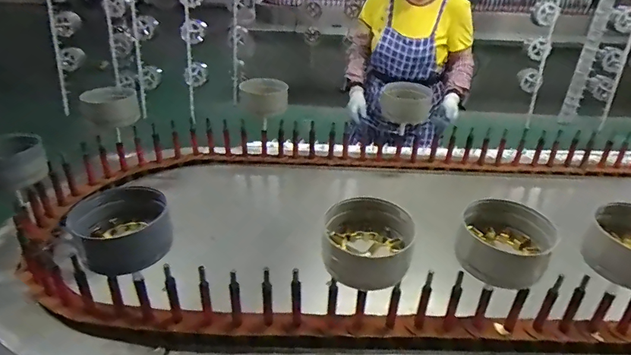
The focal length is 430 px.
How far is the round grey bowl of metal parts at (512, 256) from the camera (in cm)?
66.8
